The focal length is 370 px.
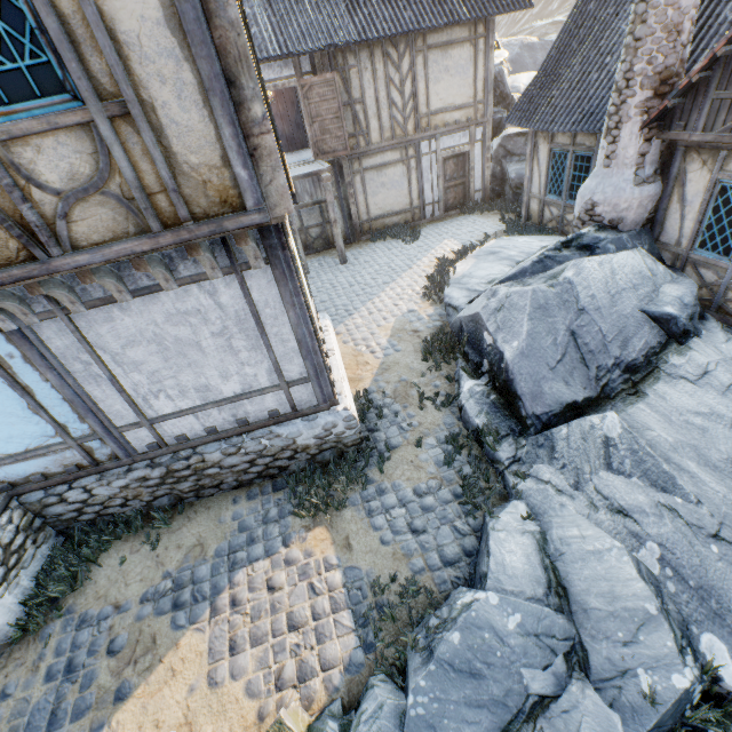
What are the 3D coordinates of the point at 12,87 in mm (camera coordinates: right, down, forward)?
(-2512, -1977, 2598)

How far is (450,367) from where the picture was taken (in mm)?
7523

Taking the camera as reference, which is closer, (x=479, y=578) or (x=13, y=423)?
(x=479, y=578)

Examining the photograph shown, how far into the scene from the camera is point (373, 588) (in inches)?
169

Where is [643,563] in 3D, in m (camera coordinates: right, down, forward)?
(3.03, 2.15, 4.00)

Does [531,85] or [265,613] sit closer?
[265,613]

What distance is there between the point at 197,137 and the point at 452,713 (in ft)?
17.9

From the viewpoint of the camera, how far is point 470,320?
7434 millimetres

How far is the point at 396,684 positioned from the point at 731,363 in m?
7.14

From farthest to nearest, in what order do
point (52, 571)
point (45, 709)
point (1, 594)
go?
1. point (52, 571)
2. point (1, 594)
3. point (45, 709)

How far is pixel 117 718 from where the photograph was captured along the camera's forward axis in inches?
155

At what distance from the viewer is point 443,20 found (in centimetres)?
1102

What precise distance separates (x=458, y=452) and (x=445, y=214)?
1201 centimetres

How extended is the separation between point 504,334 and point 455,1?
11.8m

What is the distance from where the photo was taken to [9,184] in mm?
2871

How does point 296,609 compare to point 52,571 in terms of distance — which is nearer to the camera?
point 296,609

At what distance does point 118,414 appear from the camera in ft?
16.4

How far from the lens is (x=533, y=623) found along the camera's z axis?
3693 mm

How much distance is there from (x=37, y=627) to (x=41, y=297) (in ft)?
13.7

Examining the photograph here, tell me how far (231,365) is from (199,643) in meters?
3.36

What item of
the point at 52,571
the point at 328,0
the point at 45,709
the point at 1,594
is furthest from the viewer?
the point at 328,0

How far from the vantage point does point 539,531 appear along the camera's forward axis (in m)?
4.52

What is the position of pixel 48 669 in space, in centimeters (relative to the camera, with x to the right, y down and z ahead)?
(-383, 366, 441)
